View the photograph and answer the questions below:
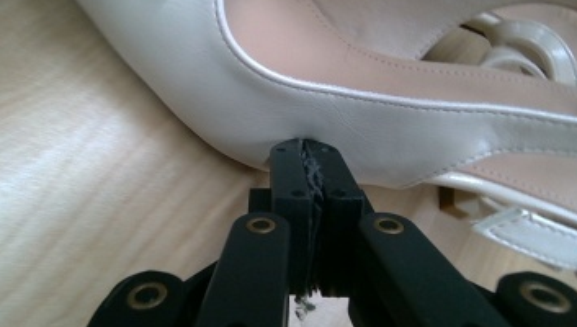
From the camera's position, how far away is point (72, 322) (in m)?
0.09

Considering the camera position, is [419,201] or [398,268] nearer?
[398,268]

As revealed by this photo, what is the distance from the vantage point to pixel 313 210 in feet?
0.26

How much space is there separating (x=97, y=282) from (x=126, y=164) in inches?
1.32

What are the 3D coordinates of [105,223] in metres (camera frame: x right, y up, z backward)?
(-0.051, -0.017, -0.096)

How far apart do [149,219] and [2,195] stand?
0.121 feet

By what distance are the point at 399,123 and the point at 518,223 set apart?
47 mm

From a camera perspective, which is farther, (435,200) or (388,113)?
(435,200)

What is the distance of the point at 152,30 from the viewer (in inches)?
3.64

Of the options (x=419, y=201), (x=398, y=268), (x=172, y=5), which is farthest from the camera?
(x=419, y=201)

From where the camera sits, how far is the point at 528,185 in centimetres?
10.3

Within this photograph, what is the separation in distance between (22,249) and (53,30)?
63 mm

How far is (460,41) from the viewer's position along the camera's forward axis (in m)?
0.21

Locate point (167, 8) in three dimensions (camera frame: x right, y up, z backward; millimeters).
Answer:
(-31, 40, -89)

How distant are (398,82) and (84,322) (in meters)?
0.11

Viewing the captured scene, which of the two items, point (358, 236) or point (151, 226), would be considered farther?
point (151, 226)

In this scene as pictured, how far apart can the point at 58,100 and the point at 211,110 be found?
44 millimetres

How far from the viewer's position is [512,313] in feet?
0.19

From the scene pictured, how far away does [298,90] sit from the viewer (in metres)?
0.09

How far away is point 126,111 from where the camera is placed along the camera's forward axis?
106 millimetres

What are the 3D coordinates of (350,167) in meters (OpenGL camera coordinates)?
(0.017, -0.001, -0.100)

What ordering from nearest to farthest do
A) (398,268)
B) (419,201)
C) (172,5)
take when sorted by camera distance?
(398,268), (172,5), (419,201)

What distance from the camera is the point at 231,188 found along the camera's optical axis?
0.388ft
